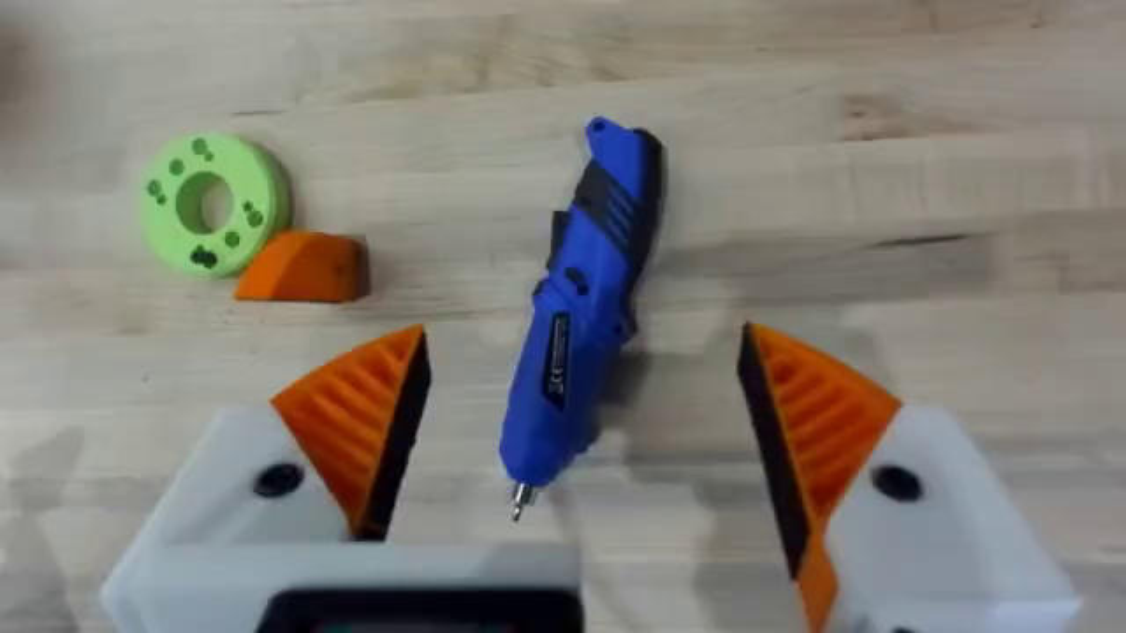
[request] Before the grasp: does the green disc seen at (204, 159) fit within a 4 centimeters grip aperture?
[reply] no
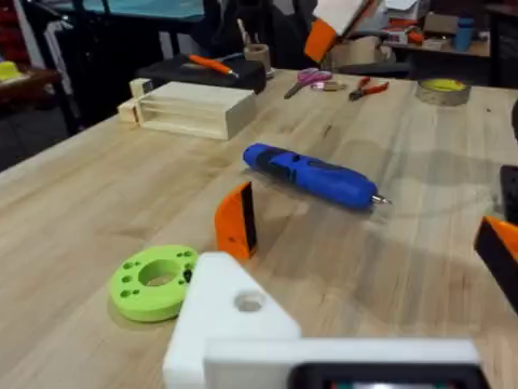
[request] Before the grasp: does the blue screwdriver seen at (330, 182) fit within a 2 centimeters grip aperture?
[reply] no
